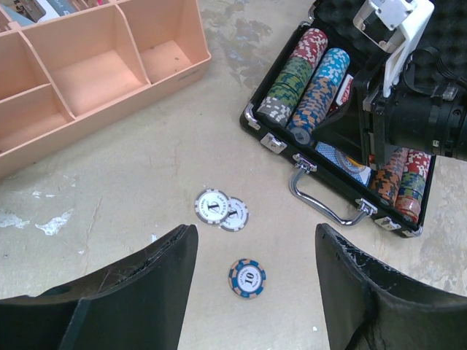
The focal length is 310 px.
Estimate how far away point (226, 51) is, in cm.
42.6
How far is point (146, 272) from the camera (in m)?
0.088
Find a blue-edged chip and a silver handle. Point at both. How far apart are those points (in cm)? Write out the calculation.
Blue-edged chip: pixel (246, 273), depth ≈ 34.2 cm
Silver handle: pixel (366, 209), depth ≈ 41.2 cm
Gap in the image plane ≈ 16.5 cm
Depth gap = 41.2 - 34.2 = 7.0 cm
Total distance = sqrt(gap in the image plane^2 + depth gap^2) = sqrt(16.5^2 + 7.0^2) = 17.9 cm
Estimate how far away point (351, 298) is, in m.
0.083
